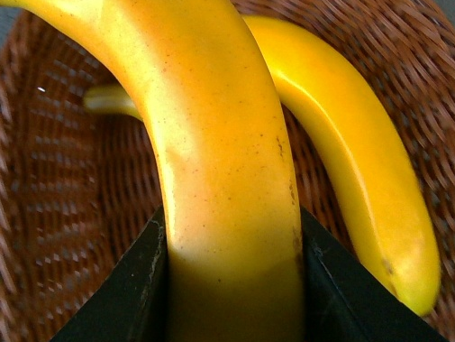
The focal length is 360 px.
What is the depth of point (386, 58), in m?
0.200
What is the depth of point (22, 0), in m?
0.106
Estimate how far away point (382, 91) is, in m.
0.207
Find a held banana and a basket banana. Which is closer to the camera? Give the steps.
Held banana: pixel (183, 93), depth ≈ 8.1 cm
Basket banana: pixel (347, 139), depth ≈ 17.5 cm
Depths: 8.1 < 17.5
Answer: held banana
